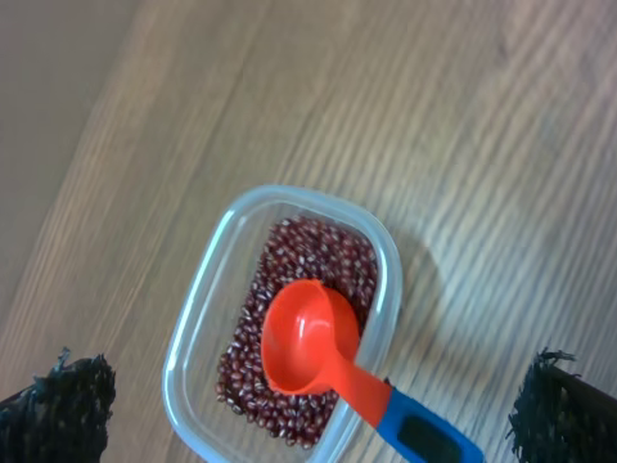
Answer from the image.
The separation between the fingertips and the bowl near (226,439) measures 176 mm.
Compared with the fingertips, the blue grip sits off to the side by 38 mm right.
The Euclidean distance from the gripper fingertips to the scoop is 166 mm.
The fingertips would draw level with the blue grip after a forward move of 46 mm.
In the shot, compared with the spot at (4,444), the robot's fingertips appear higher.
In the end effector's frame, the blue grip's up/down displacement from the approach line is 72 mm down.
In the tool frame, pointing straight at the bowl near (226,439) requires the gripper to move down.
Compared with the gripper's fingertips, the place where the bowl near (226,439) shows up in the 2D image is lower.
